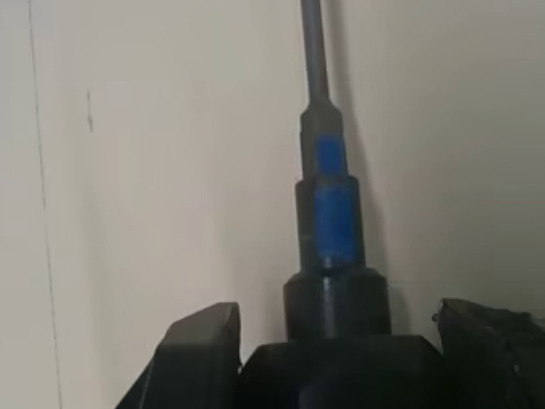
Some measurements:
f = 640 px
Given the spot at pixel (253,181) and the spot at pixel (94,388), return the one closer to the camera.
The spot at pixel (253,181) sits closer.
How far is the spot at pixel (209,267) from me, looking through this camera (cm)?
Estimated at 12.9 centimeters.
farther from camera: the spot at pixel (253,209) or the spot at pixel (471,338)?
The spot at pixel (253,209) is further.
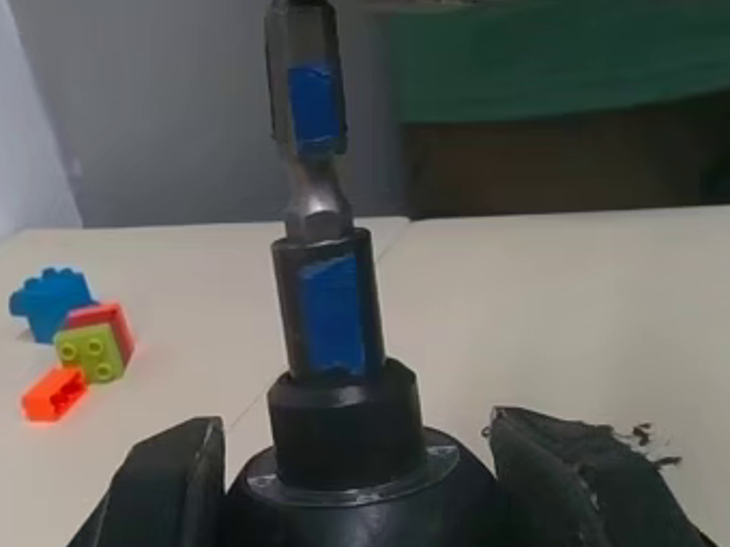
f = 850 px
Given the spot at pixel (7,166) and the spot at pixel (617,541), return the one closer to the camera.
The spot at pixel (617,541) sits closer.
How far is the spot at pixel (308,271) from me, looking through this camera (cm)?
Estimated at 8.3 centimeters.
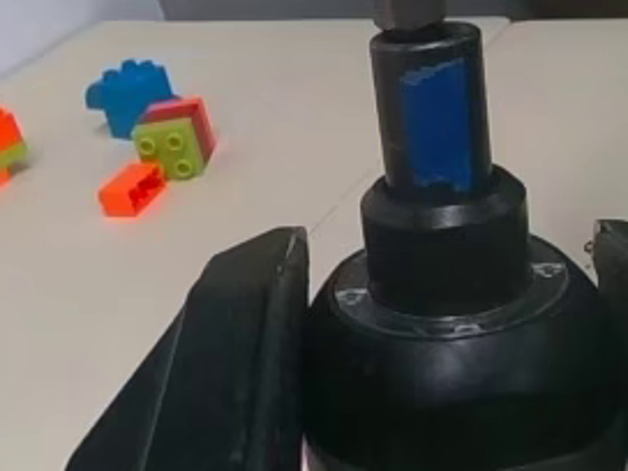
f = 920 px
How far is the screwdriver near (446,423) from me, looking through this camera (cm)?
Estimated at 7.8 centimeters.
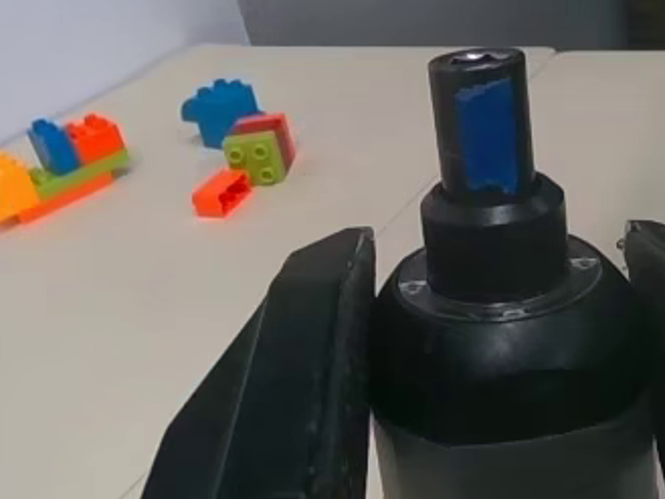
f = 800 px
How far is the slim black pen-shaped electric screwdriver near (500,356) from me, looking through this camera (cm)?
Estimated at 8.0 centimeters.
